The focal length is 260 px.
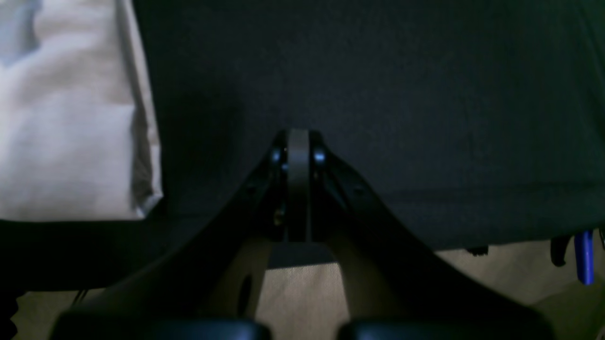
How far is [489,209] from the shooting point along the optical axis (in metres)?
0.226

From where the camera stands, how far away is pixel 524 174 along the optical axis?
22.4 centimetres

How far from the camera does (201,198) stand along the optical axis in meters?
0.191

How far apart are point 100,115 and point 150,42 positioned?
0.190ft

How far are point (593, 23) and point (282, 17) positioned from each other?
0.253m

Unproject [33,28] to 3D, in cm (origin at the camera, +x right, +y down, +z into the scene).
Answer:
(-15.9, -8.4, 14.9)

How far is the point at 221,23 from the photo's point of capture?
0.170 meters

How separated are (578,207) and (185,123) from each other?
0.353m

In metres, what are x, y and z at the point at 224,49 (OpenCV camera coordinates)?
(-0.053, -0.081, 0.174)

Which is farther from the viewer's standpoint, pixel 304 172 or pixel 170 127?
pixel 170 127

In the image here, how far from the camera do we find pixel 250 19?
0.172 metres

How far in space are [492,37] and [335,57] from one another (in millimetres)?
124

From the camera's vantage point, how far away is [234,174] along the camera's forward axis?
7.52 inches

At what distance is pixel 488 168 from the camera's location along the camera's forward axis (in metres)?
0.219

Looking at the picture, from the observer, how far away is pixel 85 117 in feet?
0.546

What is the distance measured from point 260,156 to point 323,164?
10.8 centimetres

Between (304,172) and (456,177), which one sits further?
(456,177)

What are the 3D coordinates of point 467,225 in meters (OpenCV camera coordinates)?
(0.144, 0.048, 0.226)

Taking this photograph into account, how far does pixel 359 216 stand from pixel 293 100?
0.135 metres

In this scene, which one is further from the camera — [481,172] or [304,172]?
[481,172]

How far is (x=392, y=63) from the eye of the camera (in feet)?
0.624
